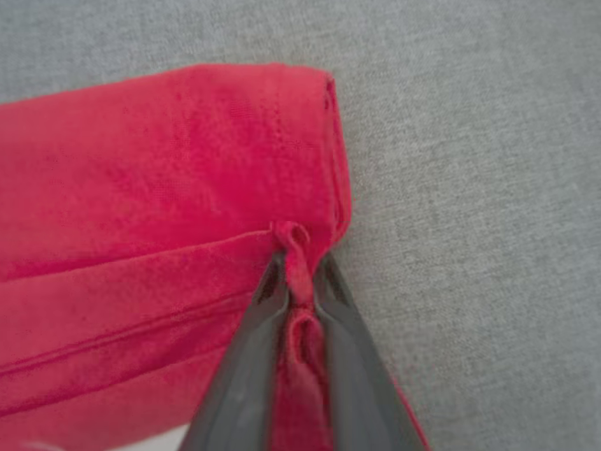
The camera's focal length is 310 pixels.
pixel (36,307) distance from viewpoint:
9.4 cm
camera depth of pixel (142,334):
9.2 cm
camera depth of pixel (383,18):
10.9 cm
